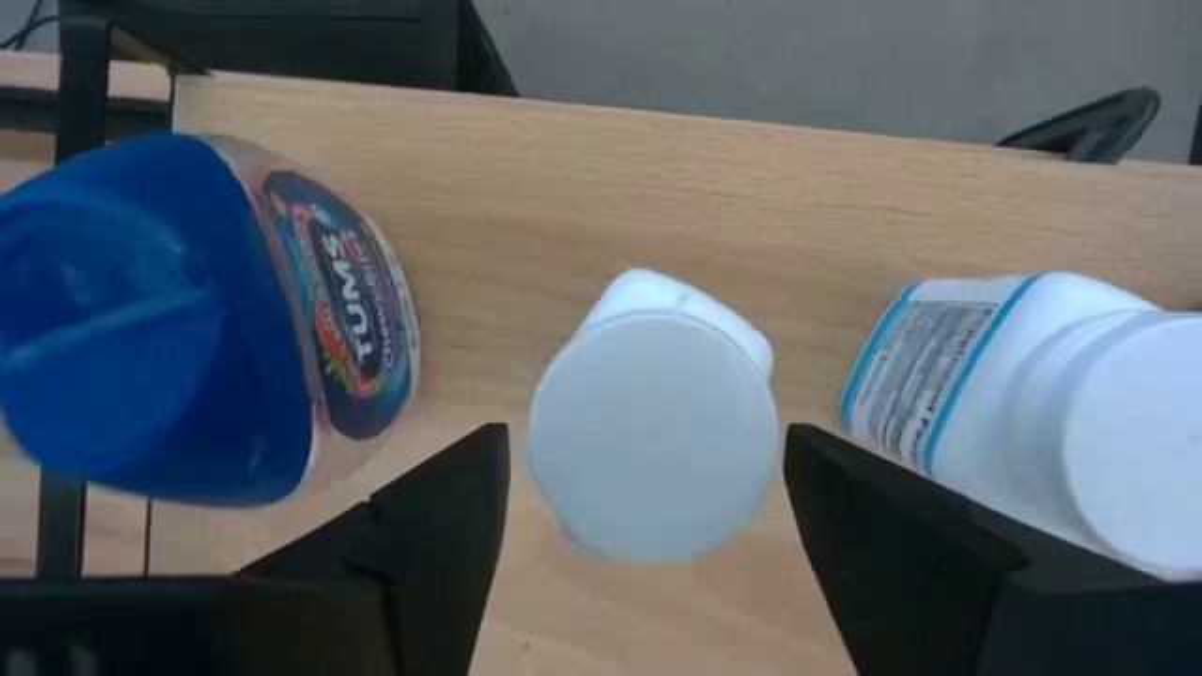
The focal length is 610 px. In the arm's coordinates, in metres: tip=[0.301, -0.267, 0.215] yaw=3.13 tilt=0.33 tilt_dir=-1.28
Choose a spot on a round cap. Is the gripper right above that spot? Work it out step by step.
Round cap: at (652, 432)
Spot straight below the gripper: (655, 445)
Error right in the image ≈ 0.000 m
Error up in the image ≈ 0.006 m
Image right, in the arm's axes = (cos(yaw), sin(yaw)) = (cos(3.13), sin(3.13)) = (-1.000, 0.012)
Image up, in the arm's axes = (-sin(yaw), cos(yaw)) = (-0.012, -1.000)
Move = error right * image right + error up * image up = 0.000 * (-1.000, 0.012) + 0.006 * (-0.012, -1.000) = (0.000, -0.006) m
Goal = tip + move = (0.301, -0.267) + (0.000, -0.006) = (0.301, -0.273) m
Length of the move = sqrt(0.000^2 + (-0.006)^2) = 0.006 m
Lined up (within 0.02 m)? 0.006 < 0.02, so yes
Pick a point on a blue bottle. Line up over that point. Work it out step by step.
Blue bottle: at (211, 350)
Spot straight below the gripper: (655, 445)
Error right in the image ≈ -0.068 m
Error up in the image ≈ 0.017 m
Image right, in the arm's axes = (cos(yaw), sin(yaw)) = (cos(3.13), sin(3.13)) = (-1.000, 0.012)
Image up, in the arm's axes = (-sin(yaw), cos(yaw)) = (-0.012, -1.000)
Move = error right * image right + error up * image up = -0.068 * (-1.000, 0.012) + 0.017 * (-0.012, -1.000) = (0.068, -0.018) m
Goal = tip + move = (0.301, -0.267) + (0.068, -0.018) = (0.369, -0.285) m
Length of the move = sqrt(0.068^2 + (-0.018)^2) = 0.070 m
Lined up to begin with (within 0.02 m)? 0.070 >= 0.02, so no
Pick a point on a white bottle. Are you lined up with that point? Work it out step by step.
White bottle: at (1024, 382)
Spot straight below the gripper: (655, 445)
Error right in the image ≈ 0.063 m
Error up in the image ≈ 0.012 m
Image right, in the arm's axes = (cos(yaw), sin(yaw)) = (cos(3.13), sin(3.13)) = (-1.000, 0.012)
Image up, in the arm's axes = (-sin(yaw), cos(yaw)) = (-0.012, -1.000)
Move = error right * image right + error up * image up = 0.063 * (-1.000, 0.012) + 0.012 * (-0.012, -1.000) = (-0.063, -0.011) m
Goal = tip + move = (0.301, -0.267) + (-0.063, -0.011) = (0.238, -0.278) m
Length of the move = sqrt((-0.063)^2 + (-0.011)^2) = 0.064 m
Lined up (within 0.02 m)? 0.064 >= 0.02, so no
